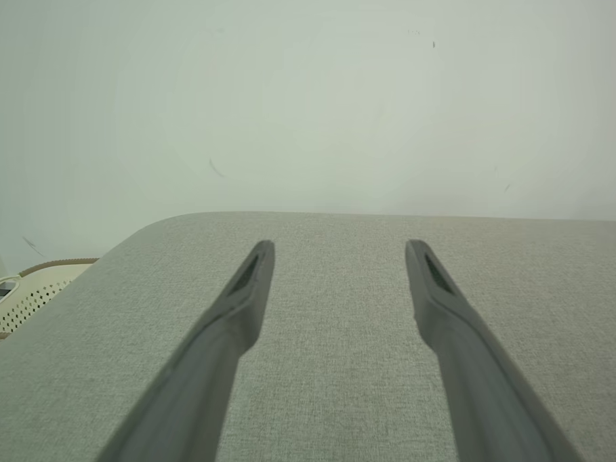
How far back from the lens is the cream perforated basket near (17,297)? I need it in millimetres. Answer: 700 mm.
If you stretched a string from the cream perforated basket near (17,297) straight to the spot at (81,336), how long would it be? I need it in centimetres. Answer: 59.2 cm.
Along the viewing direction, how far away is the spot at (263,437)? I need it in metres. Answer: 0.193 m.
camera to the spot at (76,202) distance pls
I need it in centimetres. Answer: 68.6 cm.
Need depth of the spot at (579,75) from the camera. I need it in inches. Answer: 19.1 in.
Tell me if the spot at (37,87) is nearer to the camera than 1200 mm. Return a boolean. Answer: True
